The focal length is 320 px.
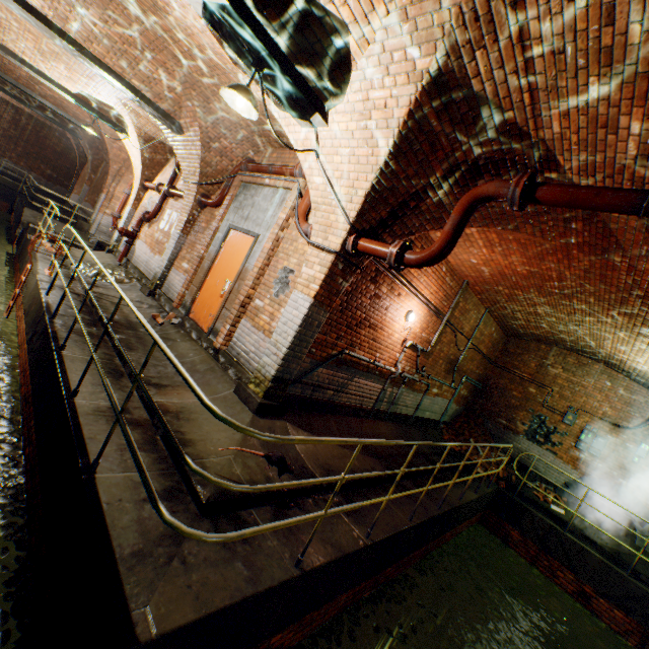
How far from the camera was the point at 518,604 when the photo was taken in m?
8.33

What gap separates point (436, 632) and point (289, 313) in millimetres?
10352

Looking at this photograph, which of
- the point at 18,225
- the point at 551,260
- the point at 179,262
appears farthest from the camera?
the point at 18,225

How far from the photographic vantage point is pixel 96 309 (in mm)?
6574

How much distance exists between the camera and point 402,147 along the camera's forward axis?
364 cm

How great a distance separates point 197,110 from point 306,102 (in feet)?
12.4

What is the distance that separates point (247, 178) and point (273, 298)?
3.12m

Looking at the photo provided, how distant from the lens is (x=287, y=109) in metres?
4.22

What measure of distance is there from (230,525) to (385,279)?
4.49m

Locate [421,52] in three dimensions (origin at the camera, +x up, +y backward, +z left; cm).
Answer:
(238, -284, -85)

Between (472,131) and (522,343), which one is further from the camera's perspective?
(522,343)

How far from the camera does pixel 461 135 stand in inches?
138

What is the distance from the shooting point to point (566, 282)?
243 inches

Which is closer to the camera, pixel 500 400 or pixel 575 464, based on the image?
pixel 575 464

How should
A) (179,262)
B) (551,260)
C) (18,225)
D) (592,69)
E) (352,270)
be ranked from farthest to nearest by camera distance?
(18,225)
(179,262)
(551,260)
(352,270)
(592,69)

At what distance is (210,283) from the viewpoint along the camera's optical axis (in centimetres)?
689

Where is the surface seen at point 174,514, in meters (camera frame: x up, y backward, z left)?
(-1.67, -2.84, 1.31)

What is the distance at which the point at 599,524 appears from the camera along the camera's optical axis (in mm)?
9195

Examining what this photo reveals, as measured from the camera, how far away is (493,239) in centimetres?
580

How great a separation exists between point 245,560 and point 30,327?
233 inches

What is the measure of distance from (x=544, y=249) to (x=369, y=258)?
302cm

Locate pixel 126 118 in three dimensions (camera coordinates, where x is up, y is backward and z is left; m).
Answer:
(6.26, -9.85, 6.02)

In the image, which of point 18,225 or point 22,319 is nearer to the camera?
point 22,319
